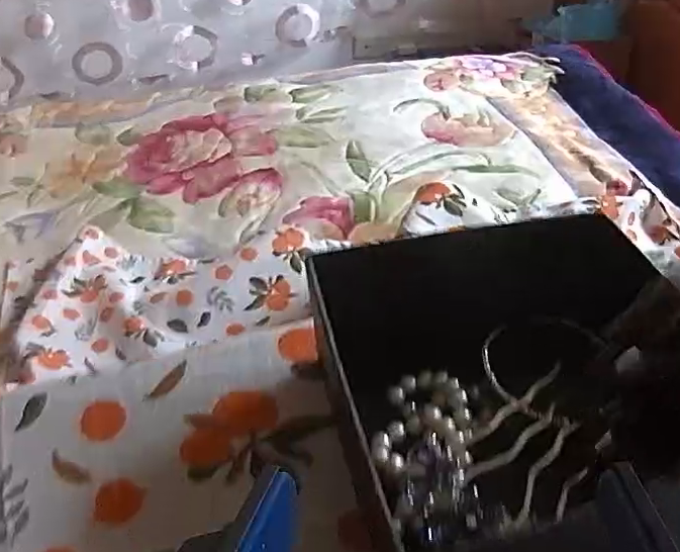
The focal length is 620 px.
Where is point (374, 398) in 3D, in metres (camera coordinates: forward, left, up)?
(0.239, -0.013, -0.048)

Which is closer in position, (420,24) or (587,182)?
(587,182)

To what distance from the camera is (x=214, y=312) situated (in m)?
0.68

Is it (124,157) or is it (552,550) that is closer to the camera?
(552,550)

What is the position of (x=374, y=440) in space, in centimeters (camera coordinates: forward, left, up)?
(22.1, -1.2, -5.9)

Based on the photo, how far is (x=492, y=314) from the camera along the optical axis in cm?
25.2

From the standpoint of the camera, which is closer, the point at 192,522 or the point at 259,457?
the point at 192,522

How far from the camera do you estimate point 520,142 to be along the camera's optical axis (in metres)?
1.00

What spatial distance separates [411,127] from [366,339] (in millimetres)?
865

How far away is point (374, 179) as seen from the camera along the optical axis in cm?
92.5

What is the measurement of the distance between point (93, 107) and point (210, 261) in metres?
0.65

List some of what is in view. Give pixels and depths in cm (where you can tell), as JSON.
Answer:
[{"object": "floral bedspread", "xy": [208, 159], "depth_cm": 100.0}, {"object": "black box", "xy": [479, 260], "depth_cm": 24.2}, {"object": "thin bangle", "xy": [540, 340]}, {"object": "silver hair comb", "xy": [546, 445], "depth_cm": 20.3}]

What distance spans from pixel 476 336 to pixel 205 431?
117 mm

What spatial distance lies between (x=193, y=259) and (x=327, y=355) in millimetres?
616

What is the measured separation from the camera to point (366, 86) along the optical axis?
1.20 m

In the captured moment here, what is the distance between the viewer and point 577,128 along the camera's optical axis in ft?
3.51

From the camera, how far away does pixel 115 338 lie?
0.64 metres

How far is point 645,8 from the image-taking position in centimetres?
158.7
